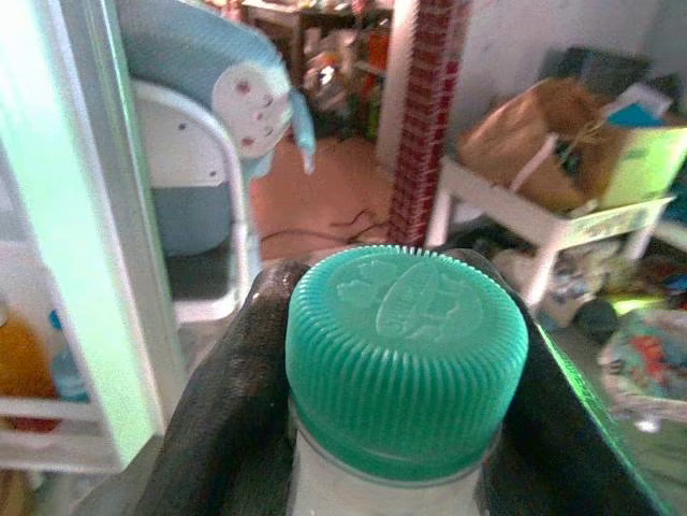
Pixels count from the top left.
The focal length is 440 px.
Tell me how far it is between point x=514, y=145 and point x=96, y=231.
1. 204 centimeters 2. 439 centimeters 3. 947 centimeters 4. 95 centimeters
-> 4.
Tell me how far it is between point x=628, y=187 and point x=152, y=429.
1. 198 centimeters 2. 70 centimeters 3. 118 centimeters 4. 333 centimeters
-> 3.
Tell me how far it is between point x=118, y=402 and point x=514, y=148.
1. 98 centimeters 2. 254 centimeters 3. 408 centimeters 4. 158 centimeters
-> 1.
